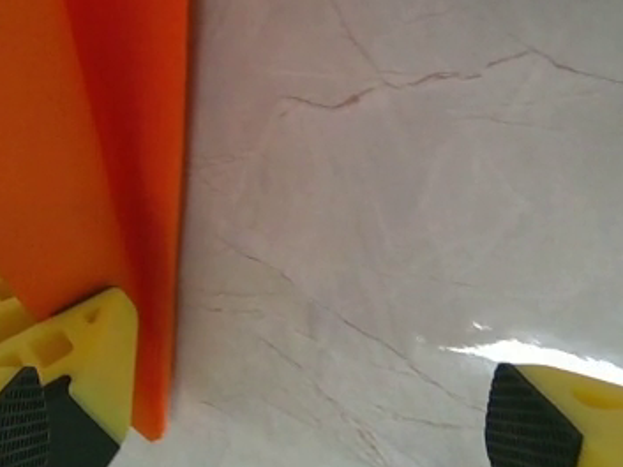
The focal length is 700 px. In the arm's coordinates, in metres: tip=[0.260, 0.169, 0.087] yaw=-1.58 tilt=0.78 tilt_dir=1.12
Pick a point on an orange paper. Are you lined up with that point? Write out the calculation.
Orange paper: pixel (57, 173)
Spot straight below the gripper: (506, 256)
Offset right in the image ≈ -0.098 m
Offset up in the image ≈ 0.013 m
Image right, in the arm's axes = (cos(yaw), sin(yaw)) = (cos(-1.58), sin(-1.58)) = (-0.009, -1.000)
Image up, in the arm's axes = (-sin(yaw), cos(yaw)) = (1.000, -0.009)
Move = offset right · image right + offset up · image up = -0.098 · (-0.009, -1.000) + 0.013 · (1.000, -0.009) = (0.014, 0.098) m
Target = tip + move = (0.260, 0.169) + (0.014, 0.098) = (0.274, 0.267) m
Length of the move = √(0.014² + 0.098²) = 0.099 m
Lined up (within 0.02 m)? 0.099 ≥ 0.02, so no
